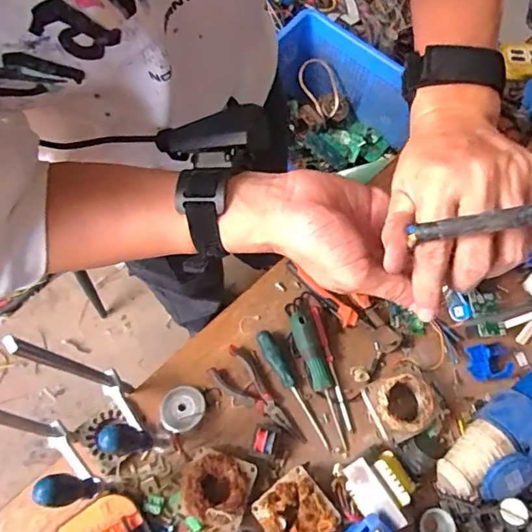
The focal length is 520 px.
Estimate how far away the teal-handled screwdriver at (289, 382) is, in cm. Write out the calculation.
Edge pixels: (264, 329), (327, 450)
Real size parallel to the image plane ≈ 18.7 cm
Size in pixels = √((327 − 264)² + (450 − 329)²) = 136 px
Distance = focal length × real size / size in pixels = 520 × 18.7 / 136 = 71.5 cm
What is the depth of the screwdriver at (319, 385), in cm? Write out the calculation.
Edge pixels: (295, 307), (347, 451)
Real size parallel to the image plane ≈ 20.9 cm
Size in pixels = √((347 − 295)² + (451 − 307)²) = 153 px
Distance = focal length × real size / size in pixels = 520 × 20.9 / 153 = 71.0 cm
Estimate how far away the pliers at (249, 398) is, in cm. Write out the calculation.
Edge pixels: (237, 347), (292, 436)
Real size parallel to the image plane ≈ 14.3 cm
Size in pixels = √((292 − 237)² + (436 − 347)²) = 105 px
Distance = focal length × real size / size in pixels = 520 × 14.3 / 105 = 70.8 cm
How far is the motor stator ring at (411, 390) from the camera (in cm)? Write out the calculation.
Edge pixels: (370, 418), (434, 390)
Real size parallel to the image plane ≈ 9.2 cm
Size in pixels = √((434 − 370)² + (418 − 390)²) = 70 px
Distance = focal length × real size / size in pixels = 520 × 9.2 / 70 = 68.3 cm
